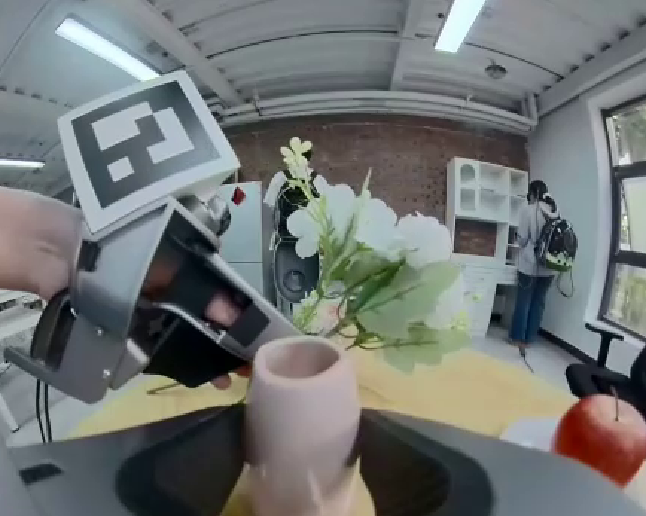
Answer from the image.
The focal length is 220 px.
Operator: the camera and pixel (104, 326) more than 0.04 m apart? Reply YES or NO.
Robot: YES
Operator: what depth is pixel (386, 121) at
Tell me briefly.
Robot: The depth is 2.63 m.
Operator: the camera and pixel (505, 211) less than 5 m apart? Reply YES or NO.
Robot: YES
Operator: Say the depth of pixel (142, 137). Tell me briefly.
Robot: Roughly 0.08 m.
